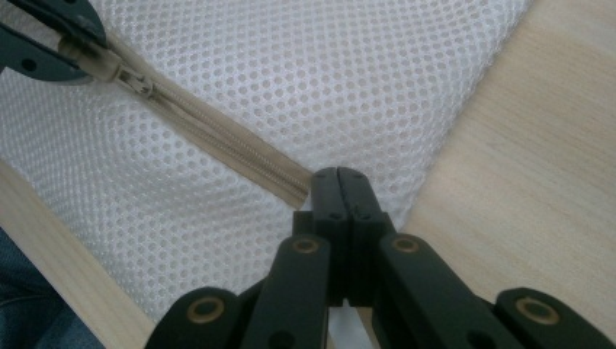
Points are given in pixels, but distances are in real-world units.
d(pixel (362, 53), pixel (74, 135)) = 0.126m.
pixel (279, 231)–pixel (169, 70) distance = 0.088m.
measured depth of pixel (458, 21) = 0.120m.
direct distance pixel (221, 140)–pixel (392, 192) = 0.057m.
